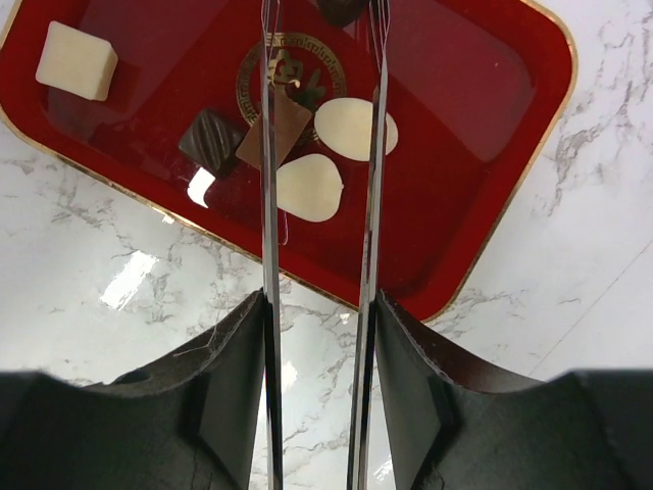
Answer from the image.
Suppose the picture is rotated 270 degrees clockwise. Is the dark square at pixel (211, 139) then in the top or bottom half? Answer: bottom
If you reflected this image in a mirror held along its bottom edge, would the reflection show the dark square at pixel (211, 139) to the left or right of the white square at pixel (77, 60)? Answer: right
Which side of the white square at pixel (77, 60) would you tap to send it away from the middle of the picture, right or left? Answer: right
Is a left pan the correct fix for the red tray at pixel (490, 123) being off-centre? Answer: no
